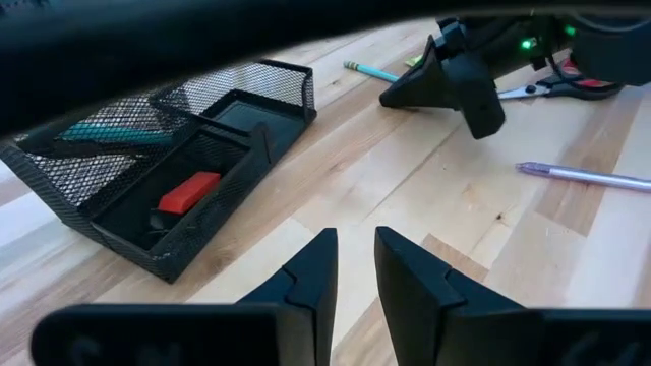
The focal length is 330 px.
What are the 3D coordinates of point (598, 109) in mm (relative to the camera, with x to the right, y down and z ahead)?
(299, -85, 359)

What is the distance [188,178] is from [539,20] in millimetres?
296

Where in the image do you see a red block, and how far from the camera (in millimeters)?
(188, 191), 240 millimeters

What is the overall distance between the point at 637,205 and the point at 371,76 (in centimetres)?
28.3

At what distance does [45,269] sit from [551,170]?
0.40 metres

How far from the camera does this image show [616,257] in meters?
0.23

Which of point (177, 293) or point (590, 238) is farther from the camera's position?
point (590, 238)

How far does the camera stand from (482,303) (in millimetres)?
60

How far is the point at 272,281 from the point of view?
0.07 m

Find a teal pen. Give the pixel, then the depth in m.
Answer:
[112, 132], 0.207 m

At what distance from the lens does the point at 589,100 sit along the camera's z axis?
0.37 metres

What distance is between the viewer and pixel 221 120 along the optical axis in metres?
0.34

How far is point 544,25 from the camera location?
0.811ft

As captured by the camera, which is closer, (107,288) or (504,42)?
(107,288)

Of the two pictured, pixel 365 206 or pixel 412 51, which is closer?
pixel 365 206

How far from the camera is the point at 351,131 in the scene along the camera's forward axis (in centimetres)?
32.7

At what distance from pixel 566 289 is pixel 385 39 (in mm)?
393

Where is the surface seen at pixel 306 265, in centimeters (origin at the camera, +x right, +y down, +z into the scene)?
(-0.5, 1.8, 7.6)

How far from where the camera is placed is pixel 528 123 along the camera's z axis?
1.115 ft
